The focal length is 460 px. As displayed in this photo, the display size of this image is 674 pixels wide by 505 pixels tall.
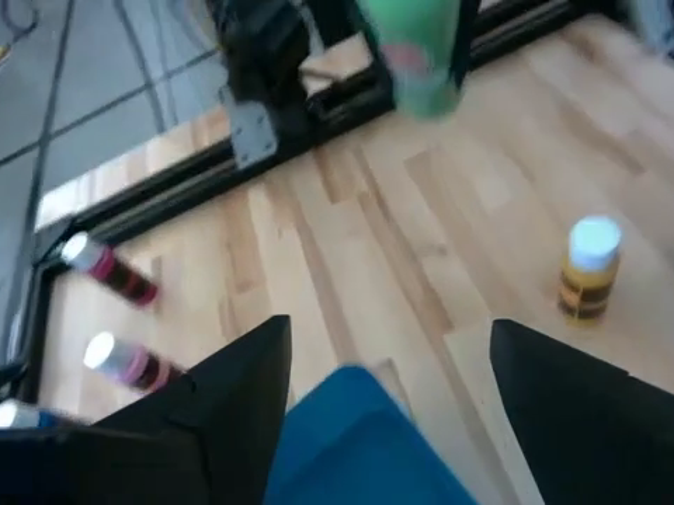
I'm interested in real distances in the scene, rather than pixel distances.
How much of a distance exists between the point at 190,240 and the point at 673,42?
1.785ft

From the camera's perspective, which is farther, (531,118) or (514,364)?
(531,118)

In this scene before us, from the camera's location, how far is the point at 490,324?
0.356 meters

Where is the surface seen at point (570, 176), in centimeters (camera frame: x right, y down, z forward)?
(21.0, -6.9, 40.0)

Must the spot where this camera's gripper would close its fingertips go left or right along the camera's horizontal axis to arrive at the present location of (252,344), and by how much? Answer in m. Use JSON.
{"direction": "left", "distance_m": 0.030}

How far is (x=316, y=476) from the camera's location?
1.110 ft

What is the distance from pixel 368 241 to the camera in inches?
17.32

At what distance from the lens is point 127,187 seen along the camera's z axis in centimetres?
59.3

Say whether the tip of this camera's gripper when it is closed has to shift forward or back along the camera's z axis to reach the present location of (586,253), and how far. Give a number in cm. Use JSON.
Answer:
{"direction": "forward", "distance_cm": 15.1}

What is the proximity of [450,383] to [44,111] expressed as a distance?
330.1 cm

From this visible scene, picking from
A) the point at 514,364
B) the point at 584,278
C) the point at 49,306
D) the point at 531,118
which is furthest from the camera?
the point at 49,306

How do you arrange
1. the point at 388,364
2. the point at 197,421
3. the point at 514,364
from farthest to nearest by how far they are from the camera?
the point at 388,364 > the point at 514,364 > the point at 197,421

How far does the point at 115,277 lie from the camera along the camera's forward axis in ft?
1.510

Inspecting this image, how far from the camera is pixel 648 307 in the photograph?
12.63 inches

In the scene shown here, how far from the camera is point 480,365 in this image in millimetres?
341

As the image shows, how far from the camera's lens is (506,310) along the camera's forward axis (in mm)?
357

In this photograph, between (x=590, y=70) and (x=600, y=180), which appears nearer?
(x=600, y=180)

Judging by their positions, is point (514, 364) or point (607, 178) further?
point (607, 178)

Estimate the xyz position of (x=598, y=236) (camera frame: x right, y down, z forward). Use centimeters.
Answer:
(15.3, -0.9, 25.9)

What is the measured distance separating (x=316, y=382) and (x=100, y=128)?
2616 mm

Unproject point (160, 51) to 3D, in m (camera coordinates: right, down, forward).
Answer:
(-1.057, -1.211, 2.760)

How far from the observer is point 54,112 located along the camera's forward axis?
9.207 ft

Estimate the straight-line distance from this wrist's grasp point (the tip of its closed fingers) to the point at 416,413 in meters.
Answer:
0.255

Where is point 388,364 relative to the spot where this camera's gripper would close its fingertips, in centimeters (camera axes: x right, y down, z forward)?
(2.8, 7.1, 25.9)

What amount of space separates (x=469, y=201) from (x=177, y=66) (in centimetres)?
260.2

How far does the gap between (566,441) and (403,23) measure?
0.190 meters

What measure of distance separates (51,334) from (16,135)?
293.6 cm
